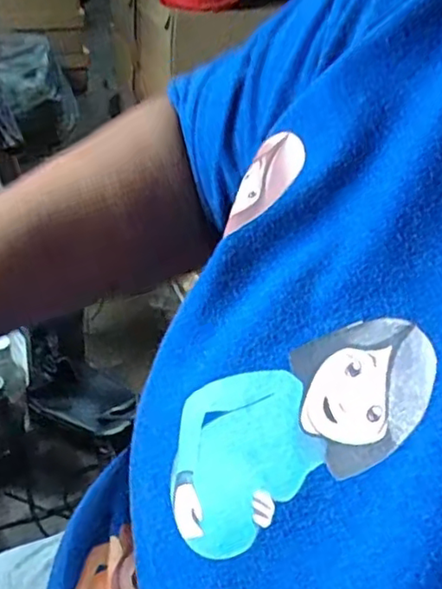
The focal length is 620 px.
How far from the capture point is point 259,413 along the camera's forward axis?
19.0 centimetres

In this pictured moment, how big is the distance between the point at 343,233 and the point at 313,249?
1.1 centimetres

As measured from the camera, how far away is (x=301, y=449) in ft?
0.59

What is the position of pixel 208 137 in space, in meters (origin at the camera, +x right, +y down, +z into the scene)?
(-0.007, -0.081, 0.321)

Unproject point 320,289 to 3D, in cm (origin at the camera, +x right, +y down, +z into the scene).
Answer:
(3.1, -0.1, 19.6)

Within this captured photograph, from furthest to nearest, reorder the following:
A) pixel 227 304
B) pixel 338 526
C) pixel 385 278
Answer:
pixel 227 304
pixel 385 278
pixel 338 526

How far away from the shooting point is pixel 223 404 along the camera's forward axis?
196 millimetres

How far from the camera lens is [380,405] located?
175 millimetres

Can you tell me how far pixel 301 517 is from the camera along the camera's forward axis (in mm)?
172

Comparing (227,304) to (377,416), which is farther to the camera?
(227,304)

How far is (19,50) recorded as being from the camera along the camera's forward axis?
5.404ft

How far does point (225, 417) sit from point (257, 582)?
1.91 inches

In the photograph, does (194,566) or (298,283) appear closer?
(194,566)

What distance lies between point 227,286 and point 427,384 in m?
0.08

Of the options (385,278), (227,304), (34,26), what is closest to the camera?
(385,278)

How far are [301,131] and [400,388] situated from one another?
10.0 centimetres

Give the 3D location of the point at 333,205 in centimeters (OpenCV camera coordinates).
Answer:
(3.7, -2.9, 20.6)

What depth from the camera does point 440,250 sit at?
0.595 feet

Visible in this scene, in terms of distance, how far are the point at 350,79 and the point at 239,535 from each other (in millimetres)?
152

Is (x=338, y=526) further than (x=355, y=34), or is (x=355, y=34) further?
(x=355, y=34)

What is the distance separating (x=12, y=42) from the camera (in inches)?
66.28

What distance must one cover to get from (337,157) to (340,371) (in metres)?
0.07

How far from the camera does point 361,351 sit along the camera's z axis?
0.18 m
